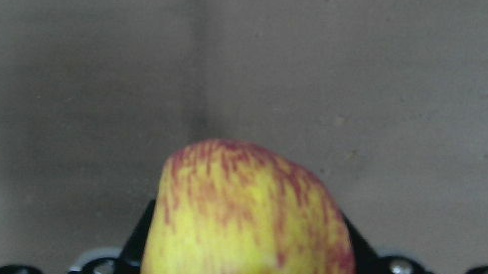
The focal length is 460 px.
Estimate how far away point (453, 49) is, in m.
0.153
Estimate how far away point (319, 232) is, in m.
0.116
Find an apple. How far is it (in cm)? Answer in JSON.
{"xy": [248, 237], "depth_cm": 10.9}
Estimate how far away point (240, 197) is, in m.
0.115
